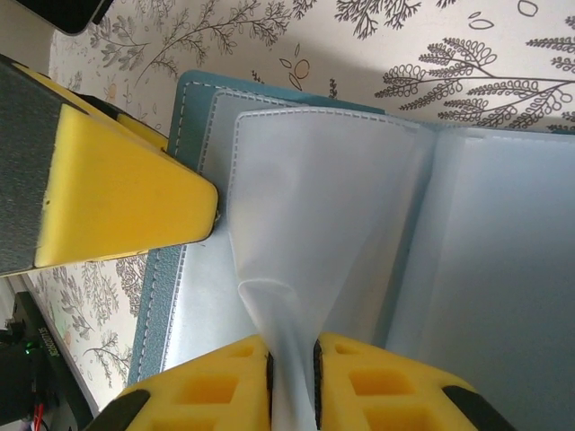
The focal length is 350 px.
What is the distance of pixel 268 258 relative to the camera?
0.091 m

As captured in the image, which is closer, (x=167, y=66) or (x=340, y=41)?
(x=340, y=41)

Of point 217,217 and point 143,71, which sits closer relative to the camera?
point 217,217

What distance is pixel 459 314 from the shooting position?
0.087 meters

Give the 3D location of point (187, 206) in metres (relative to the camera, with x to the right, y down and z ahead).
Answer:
(-0.027, -0.002, 0.092)

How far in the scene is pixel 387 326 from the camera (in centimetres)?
9.7

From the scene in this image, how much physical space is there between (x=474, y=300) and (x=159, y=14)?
223 mm

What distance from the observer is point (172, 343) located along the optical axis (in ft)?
0.349

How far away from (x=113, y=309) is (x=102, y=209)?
185mm

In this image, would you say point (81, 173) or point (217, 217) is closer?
point (81, 173)

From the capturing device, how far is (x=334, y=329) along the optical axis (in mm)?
92

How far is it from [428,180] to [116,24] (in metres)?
0.254

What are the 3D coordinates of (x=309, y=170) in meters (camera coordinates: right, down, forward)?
(0.005, -0.012, 0.091)

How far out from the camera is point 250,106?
9.3 centimetres

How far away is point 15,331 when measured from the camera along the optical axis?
0.339 m

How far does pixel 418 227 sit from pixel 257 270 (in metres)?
0.045

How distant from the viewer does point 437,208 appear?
3.56 inches
